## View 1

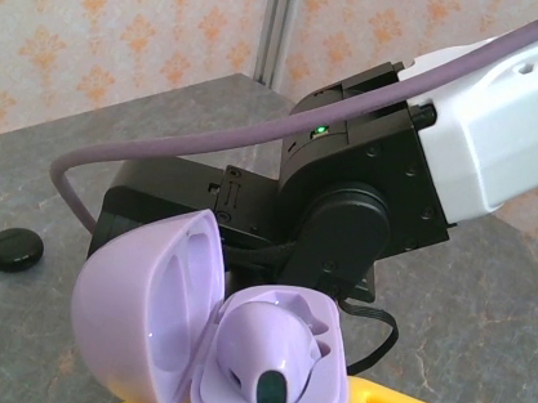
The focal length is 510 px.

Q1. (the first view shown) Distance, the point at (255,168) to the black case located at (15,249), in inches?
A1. 12.6

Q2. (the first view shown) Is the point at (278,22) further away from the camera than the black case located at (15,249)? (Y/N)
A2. Y

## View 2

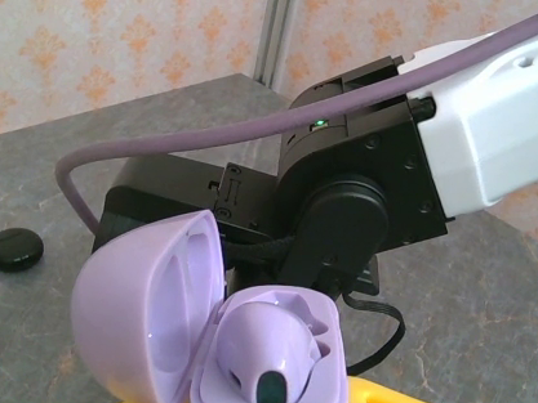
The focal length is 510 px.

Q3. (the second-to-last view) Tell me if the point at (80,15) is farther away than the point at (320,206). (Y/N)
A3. Y

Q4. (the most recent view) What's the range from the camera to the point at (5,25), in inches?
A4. 22.9

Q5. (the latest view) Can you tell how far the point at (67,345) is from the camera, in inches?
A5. 16.2

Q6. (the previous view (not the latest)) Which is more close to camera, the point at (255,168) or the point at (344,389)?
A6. point at (344,389)

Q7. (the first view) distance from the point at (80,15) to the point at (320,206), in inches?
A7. 22.6

